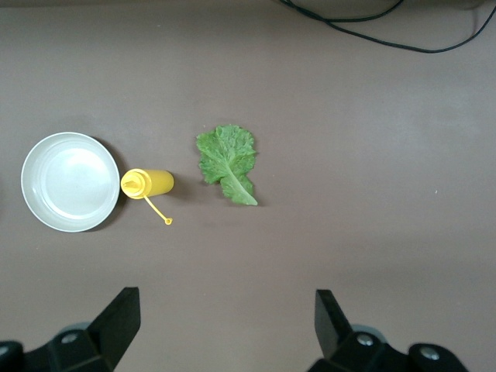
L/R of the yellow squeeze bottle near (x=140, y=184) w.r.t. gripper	Left
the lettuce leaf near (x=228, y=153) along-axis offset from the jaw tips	42.9 centimeters
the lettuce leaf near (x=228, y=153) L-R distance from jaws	2.7 centimeters to the left
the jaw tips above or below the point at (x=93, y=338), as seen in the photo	Above
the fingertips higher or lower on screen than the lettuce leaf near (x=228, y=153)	Lower
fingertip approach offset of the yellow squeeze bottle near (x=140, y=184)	25.8 centimeters
